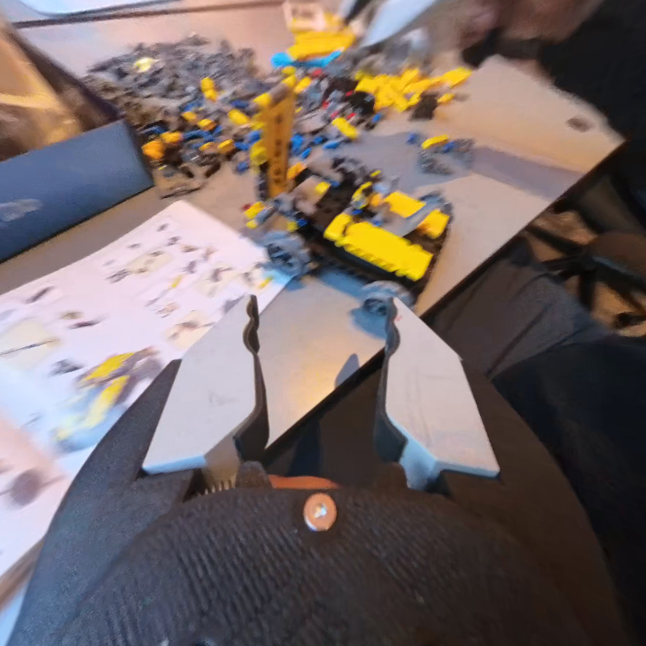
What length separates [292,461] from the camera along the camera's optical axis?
166mm

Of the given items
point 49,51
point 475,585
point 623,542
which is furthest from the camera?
point 49,51

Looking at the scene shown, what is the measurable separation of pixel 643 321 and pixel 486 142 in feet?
4.25

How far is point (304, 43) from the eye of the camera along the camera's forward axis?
1.279 ft

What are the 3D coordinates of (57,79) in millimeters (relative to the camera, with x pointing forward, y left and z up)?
(211, 206, 189)

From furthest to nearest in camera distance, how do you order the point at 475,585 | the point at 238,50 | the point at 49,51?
the point at 238,50 > the point at 49,51 > the point at 475,585

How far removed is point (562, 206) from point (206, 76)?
1111 mm

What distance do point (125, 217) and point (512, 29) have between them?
355 millimetres

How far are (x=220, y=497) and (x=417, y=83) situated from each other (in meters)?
0.53

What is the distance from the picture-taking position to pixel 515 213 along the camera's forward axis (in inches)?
11.59

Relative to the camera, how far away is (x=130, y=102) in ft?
0.91

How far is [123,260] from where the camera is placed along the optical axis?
20.3cm

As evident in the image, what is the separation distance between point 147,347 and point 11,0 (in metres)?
0.57

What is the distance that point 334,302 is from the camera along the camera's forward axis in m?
0.21

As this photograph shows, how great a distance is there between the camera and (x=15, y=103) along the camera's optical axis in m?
0.16

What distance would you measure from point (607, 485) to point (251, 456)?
0.23m

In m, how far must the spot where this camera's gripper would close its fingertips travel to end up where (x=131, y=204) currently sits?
0.20

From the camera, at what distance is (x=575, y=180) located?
1.117ft

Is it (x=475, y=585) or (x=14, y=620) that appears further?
(x=14, y=620)

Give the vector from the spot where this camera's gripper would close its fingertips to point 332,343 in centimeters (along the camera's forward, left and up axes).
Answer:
(4.4, -0.7, -2.9)

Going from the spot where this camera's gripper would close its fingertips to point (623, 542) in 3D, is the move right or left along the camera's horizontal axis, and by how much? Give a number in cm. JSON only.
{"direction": "right", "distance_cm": 16.8}

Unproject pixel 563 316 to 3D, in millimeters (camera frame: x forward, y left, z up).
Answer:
(335, -297, 9)

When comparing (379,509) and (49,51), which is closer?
(379,509)

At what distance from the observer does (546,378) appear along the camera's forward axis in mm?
254

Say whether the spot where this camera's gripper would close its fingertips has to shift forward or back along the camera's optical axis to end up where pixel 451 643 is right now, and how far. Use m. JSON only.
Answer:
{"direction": "back", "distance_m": 0.115}

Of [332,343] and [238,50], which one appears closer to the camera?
[332,343]

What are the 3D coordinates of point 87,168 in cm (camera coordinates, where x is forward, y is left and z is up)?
(19.5, 16.9, 11.1)
